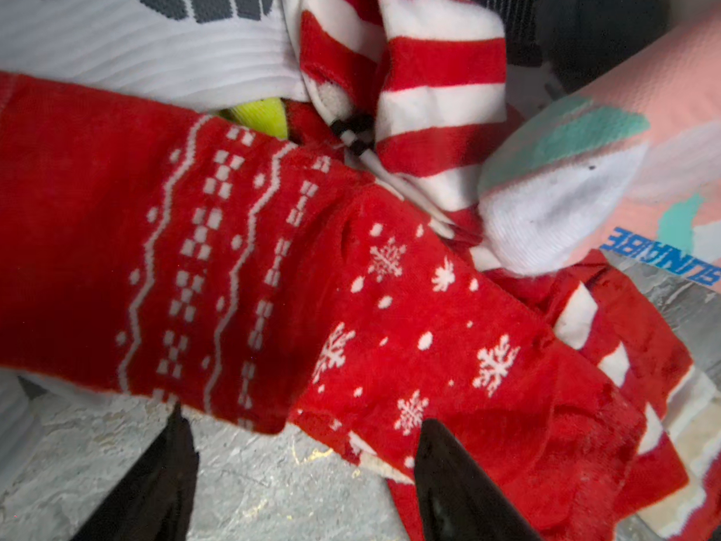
(1) Say whether the red patterned sock at (119, 254) is located less than 50 mm from the camera that shot this.
[1] Yes [2] No
Solution: [2] No
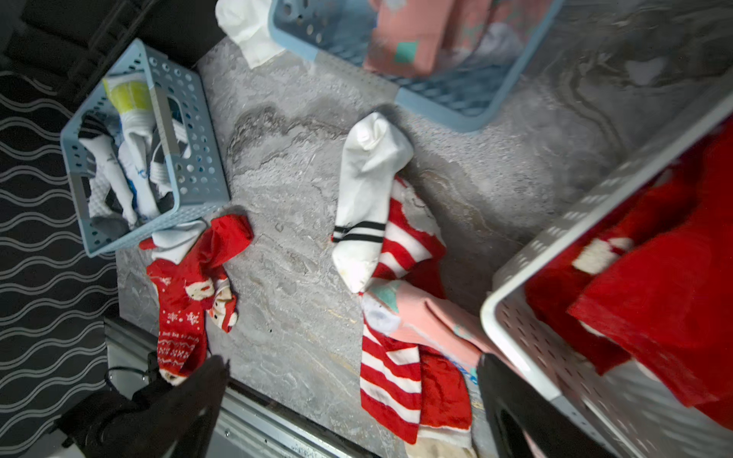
(2) Say whether the white black-striped sock at (369, 174) is located less than 100 mm from the camera that shot this.
[1] No [2] Yes
Solution: [1] No
